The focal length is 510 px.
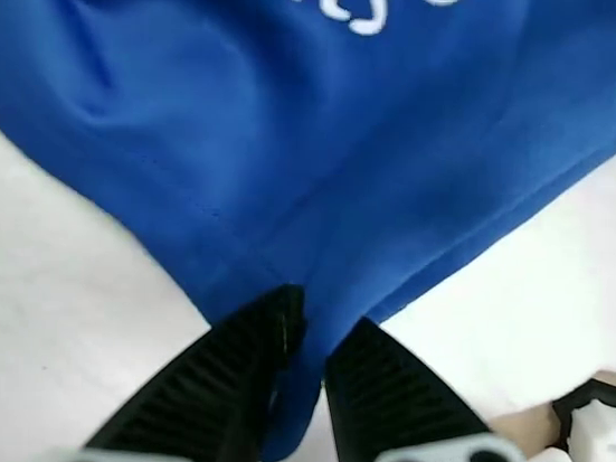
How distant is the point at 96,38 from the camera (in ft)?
0.407

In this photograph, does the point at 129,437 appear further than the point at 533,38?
No

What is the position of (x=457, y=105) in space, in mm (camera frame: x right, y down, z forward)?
(38, -32, 128)

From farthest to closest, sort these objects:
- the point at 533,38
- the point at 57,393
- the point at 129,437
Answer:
the point at 57,393 → the point at 533,38 → the point at 129,437

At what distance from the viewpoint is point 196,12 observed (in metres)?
0.122

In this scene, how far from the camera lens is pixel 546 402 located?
7.06 inches

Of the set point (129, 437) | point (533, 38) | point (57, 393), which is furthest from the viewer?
point (57, 393)

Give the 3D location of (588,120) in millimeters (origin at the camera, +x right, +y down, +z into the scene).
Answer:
(70, -28, 126)

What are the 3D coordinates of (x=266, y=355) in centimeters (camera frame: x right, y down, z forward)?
(-0.9, 2.6, 10.9)

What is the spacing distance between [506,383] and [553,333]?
0.95 inches

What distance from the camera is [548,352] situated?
16.9cm

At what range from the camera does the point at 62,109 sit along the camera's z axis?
127 millimetres

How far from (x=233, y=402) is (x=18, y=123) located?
3.64 inches

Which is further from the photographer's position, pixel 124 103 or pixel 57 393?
pixel 57 393

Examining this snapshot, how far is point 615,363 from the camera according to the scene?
172 mm

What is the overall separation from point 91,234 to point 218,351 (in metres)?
0.067

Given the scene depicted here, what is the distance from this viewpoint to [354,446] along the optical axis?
0.083 meters

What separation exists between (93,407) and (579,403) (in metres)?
0.168

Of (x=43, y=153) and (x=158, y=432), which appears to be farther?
(x=43, y=153)

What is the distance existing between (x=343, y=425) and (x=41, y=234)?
107 millimetres

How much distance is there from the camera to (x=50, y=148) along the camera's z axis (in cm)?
13.3

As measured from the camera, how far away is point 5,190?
0.142 meters

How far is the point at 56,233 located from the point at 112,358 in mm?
48
